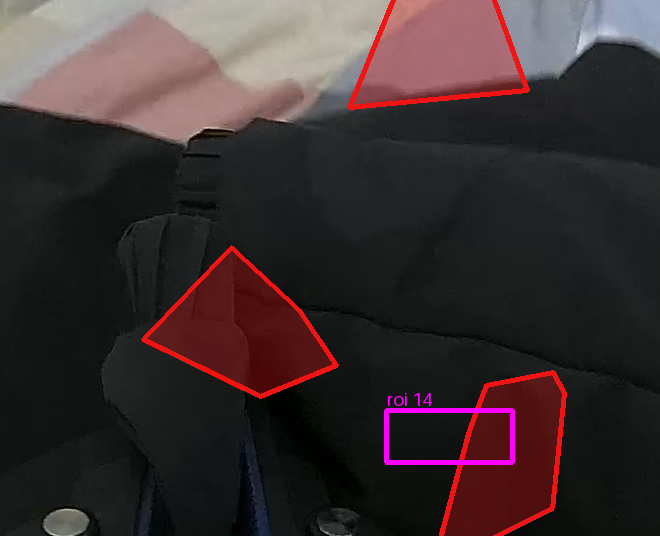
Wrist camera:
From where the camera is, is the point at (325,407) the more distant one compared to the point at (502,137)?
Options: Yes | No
No
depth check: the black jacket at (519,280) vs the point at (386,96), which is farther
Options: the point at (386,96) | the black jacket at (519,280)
the point at (386,96)
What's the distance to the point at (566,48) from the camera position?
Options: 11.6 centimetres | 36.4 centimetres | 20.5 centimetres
36.4 centimetres
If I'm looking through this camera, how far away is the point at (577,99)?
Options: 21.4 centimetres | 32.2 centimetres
21.4 centimetres
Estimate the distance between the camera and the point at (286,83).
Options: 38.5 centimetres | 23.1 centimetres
38.5 centimetres
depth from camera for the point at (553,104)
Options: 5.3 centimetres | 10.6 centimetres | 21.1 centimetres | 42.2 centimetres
21.1 centimetres
